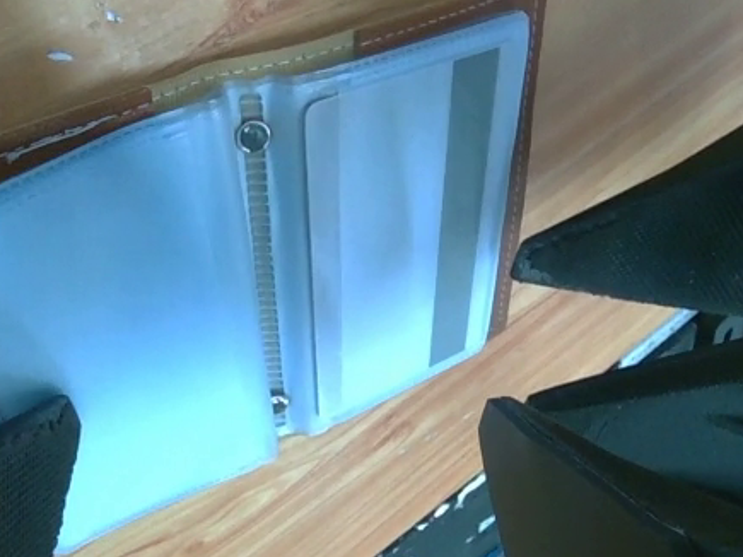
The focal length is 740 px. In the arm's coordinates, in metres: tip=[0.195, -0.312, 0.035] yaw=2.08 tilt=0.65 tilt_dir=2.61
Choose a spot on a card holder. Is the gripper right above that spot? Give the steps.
Card holder: at (212, 262)
Spot straight below the gripper: (230, 358)
Gap right in the image ≈ -0.003 m
Gap up in the image ≈ 0.025 m
Image right, in the arm's axes = (cos(yaw), sin(yaw)) = (cos(2.08), sin(2.08)) = (-0.487, 0.873)
Image up, in the arm's axes = (-sin(yaw), cos(yaw)) = (-0.873, -0.487)
Move = gap right × image right + gap up × image up = -0.003 × (-0.487, 0.873) + 0.025 × (-0.873, -0.487) = (-0.020, -0.015) m
Target = tip + move = (0.195, -0.312) + (-0.020, -0.015) = (0.175, -0.327) m
Distance to move = √((-0.020)² + (-0.015)²) = 0.025 m
Lined up (within 0.02 m)? 0.025 ≥ 0.02, so no
